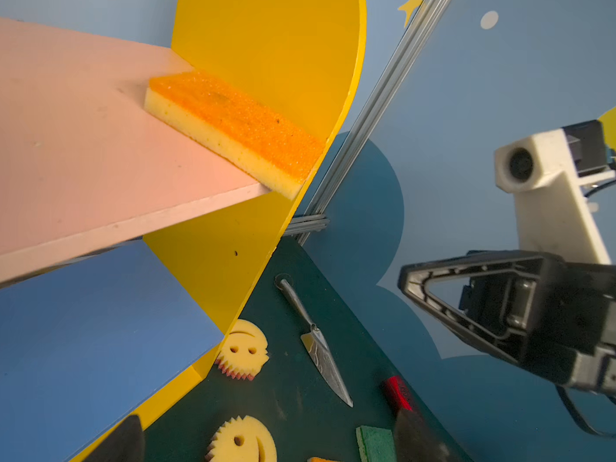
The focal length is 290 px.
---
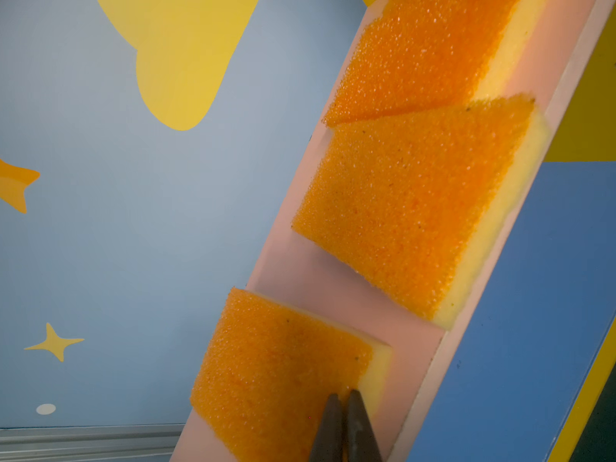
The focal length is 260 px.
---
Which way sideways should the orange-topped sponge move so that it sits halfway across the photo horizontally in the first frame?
right
